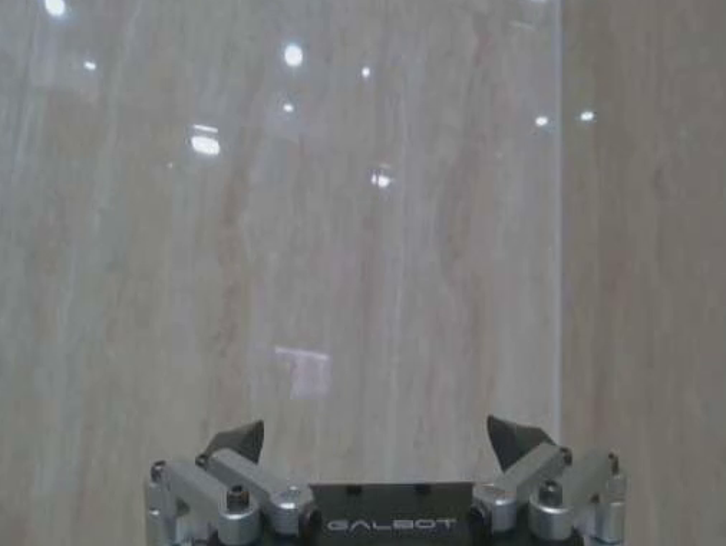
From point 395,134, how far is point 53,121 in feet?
0.81

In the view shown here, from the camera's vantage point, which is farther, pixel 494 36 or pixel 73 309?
pixel 494 36

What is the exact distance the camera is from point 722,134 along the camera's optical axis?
0.33m

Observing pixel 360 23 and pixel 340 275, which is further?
pixel 360 23

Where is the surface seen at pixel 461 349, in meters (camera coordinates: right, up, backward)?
(0.072, -0.042, -0.335)

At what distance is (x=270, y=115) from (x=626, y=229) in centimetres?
27.2

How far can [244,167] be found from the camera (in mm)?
338

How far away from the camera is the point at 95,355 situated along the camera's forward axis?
0.983ft

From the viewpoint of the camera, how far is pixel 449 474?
31.5cm

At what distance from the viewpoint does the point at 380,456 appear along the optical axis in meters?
0.31

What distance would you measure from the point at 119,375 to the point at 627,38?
41.0 cm

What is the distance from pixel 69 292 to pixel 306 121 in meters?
0.19

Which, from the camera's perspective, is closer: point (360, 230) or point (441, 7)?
point (360, 230)

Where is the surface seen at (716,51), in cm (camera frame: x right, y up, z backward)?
(25.5, 12.0, -33.1)

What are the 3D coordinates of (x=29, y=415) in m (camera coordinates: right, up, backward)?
(-0.213, -0.068, -0.287)

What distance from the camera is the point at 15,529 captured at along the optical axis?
274mm

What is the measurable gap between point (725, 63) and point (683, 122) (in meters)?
0.04

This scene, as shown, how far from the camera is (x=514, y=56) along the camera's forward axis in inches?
15.40

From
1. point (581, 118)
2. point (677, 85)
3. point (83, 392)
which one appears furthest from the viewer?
point (581, 118)

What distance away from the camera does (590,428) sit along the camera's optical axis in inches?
13.27

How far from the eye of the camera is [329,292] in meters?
0.33

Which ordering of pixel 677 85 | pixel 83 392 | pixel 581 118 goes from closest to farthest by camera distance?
pixel 83 392, pixel 677 85, pixel 581 118

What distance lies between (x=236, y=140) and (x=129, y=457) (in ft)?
0.59
